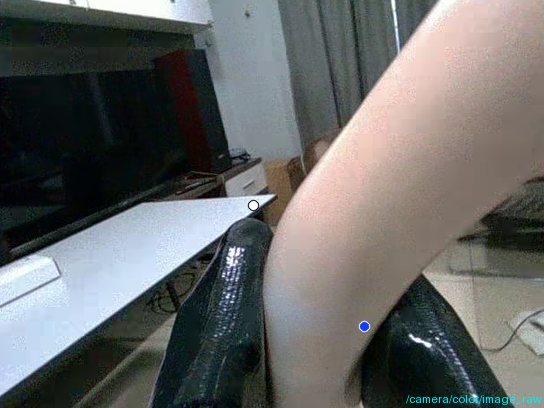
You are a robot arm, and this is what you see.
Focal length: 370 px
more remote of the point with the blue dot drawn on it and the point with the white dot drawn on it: point with the white dot drawn on it
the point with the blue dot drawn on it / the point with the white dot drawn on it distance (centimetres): 99.0
